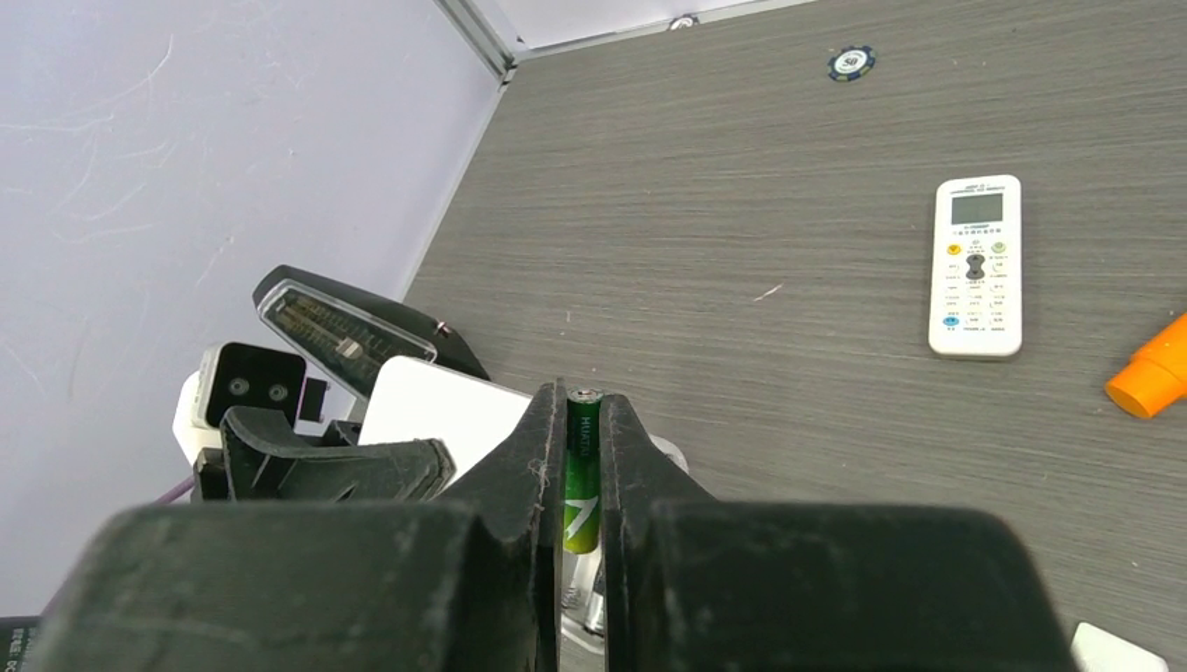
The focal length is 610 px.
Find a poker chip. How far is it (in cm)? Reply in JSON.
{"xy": [851, 63], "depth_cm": 53.6}
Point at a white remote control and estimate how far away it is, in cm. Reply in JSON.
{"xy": [974, 322], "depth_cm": 37.1}
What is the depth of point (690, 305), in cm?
50.8
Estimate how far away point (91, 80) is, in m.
0.51
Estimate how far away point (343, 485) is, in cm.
20.6
